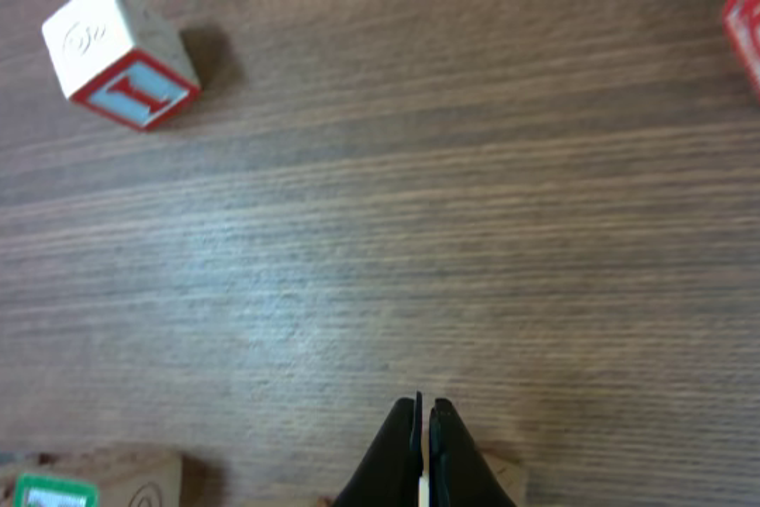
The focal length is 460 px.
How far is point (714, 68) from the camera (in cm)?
12.2
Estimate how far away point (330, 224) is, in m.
0.146
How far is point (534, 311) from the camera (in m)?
0.127
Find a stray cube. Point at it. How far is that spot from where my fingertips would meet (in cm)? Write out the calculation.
Where the fingertips would meet: at (423, 420), depth: about 9.5 cm
Stray cube: at (124, 69), depth: about 14.2 cm
Forward = object depth - fingertip depth = 14.2 - 9.5 = 4.7 cm
Right of the fingertips: about -9.4 cm
Down from the fingertips: about -9.2 cm
Straight-line distance = sqrt(forward^2 + right^2 + down^2) = sqrt(4.7^2 + (-9.4)^2 + (-9.2)^2) = 14.0 cm
